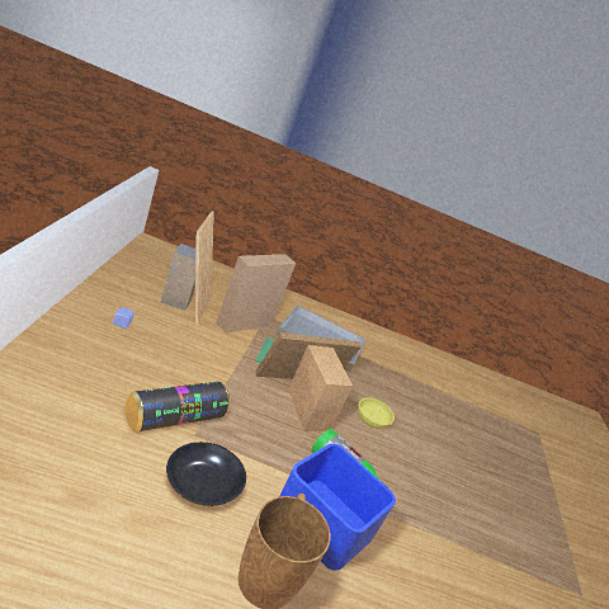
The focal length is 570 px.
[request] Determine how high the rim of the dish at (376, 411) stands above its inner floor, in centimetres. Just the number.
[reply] 1.2
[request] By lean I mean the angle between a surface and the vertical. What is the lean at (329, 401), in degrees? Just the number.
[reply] 0
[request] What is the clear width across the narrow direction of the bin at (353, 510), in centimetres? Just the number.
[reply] 9.0
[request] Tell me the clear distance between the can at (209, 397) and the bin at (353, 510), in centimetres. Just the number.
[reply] 14.6
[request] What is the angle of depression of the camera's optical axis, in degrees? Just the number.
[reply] 28
